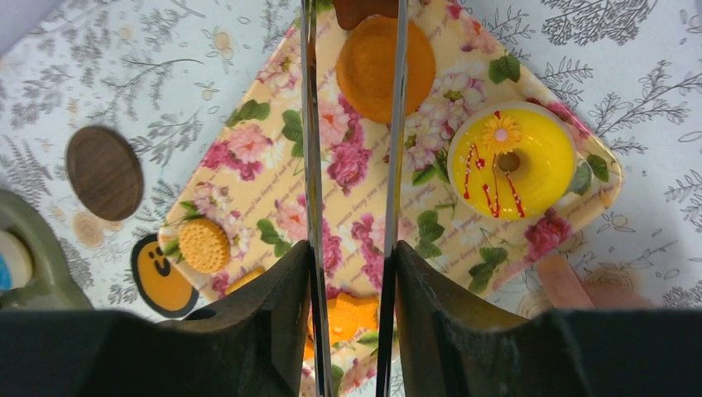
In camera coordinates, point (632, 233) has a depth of 21.3 centimetres.
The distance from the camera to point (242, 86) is 26.8 centimetres.
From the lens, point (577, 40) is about 19.6 centimetres away.
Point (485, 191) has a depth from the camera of 19.8 centimetres.
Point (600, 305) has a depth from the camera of 22.8 centimetres.
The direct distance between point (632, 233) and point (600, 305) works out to 5.1 centimetres.
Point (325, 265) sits 27.9 centimetres from the camera.
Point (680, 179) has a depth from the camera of 19.9 centimetres.
